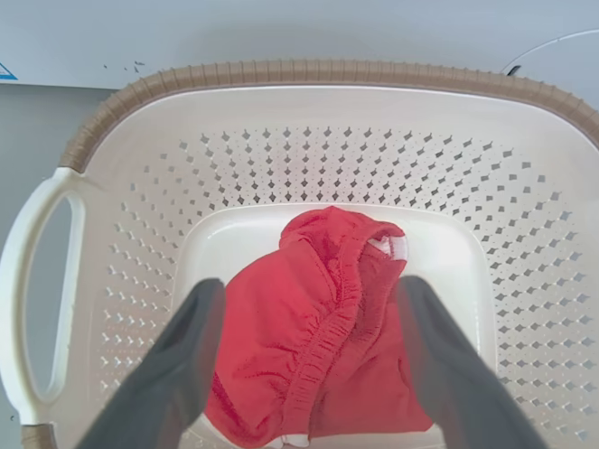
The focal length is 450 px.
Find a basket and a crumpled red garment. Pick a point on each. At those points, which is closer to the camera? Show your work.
Basket: pixel (359, 73), depth: about 23.9 cm
Crumpled red garment: pixel (309, 358), depth: about 26.3 cm
Comparison: 23.9 < 26.3
Answer: basket
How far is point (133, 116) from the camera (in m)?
0.235
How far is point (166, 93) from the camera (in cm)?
23.6
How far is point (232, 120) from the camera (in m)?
0.263
